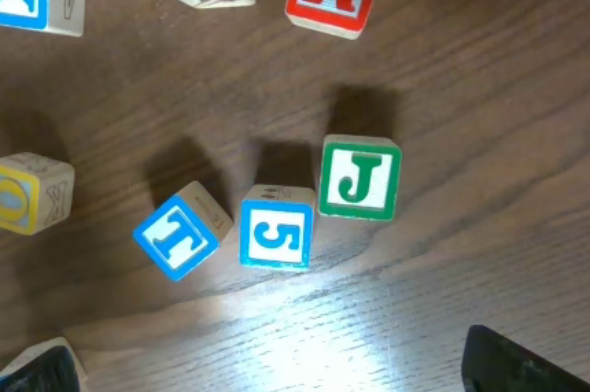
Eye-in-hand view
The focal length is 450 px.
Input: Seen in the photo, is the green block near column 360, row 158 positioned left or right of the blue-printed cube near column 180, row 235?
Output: Right
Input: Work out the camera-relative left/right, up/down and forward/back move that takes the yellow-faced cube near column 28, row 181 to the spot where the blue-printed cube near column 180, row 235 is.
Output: Right by 7.0 cm, down by 2.4 cm, back by 0.6 cm
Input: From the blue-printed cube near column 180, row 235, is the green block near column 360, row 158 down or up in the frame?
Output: Up
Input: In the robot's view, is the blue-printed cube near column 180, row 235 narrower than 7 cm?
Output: Yes
